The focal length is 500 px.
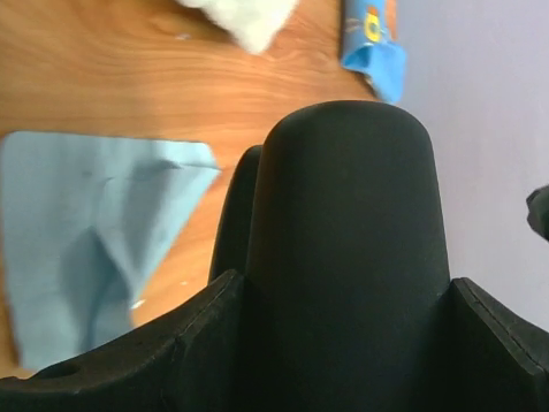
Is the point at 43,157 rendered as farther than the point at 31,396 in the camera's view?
Yes

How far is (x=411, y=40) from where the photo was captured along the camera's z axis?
2.565ft

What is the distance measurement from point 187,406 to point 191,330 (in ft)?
0.046

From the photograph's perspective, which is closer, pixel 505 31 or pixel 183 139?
pixel 183 139

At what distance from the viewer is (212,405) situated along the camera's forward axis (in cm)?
10.5

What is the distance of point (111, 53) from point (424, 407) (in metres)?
0.219

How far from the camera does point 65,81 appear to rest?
233mm

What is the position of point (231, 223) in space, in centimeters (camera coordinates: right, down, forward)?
(-1.3, 0.6, 16.8)

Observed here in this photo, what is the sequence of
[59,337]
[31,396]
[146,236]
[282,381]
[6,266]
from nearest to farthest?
1. [31,396]
2. [282,381]
3. [6,266]
4. [59,337]
5. [146,236]

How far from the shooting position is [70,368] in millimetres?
81

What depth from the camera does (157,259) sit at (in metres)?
0.277

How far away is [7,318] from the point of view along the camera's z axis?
0.210 metres

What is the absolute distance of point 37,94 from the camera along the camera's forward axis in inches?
8.71

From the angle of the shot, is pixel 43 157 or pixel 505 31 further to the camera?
pixel 505 31

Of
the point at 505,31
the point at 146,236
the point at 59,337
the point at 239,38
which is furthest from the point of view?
the point at 505,31

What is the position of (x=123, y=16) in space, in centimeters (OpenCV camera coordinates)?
(-7.3, -9.4, 26.3)

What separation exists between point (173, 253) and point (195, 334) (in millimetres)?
205

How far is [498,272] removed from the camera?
0.791 m

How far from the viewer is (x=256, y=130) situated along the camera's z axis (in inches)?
15.02

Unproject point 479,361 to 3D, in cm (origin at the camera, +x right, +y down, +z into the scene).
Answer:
(4.3, 3.3, 9.9)

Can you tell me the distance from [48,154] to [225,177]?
0.134 meters

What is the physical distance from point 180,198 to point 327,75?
10.79 inches

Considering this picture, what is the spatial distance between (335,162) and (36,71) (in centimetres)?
14.4
